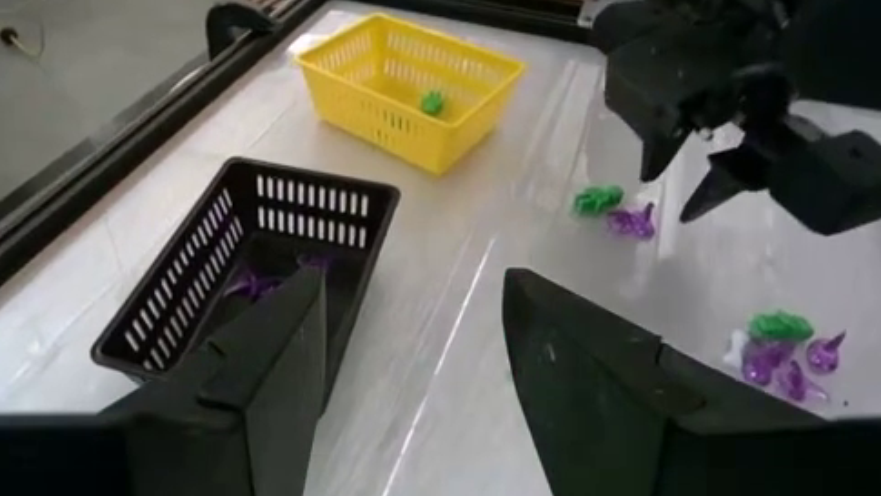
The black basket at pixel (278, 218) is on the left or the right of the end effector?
Left.

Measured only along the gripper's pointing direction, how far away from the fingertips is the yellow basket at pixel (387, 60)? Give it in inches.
About 17.6 inches.

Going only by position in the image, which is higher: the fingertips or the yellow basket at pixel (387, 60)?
The yellow basket at pixel (387, 60).

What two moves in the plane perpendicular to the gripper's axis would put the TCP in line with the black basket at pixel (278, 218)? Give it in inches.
2.6 inches to the left, 3.7 inches down.

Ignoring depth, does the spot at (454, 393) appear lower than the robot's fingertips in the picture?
Yes.

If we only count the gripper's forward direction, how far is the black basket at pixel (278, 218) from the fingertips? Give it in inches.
About 10.1 inches.

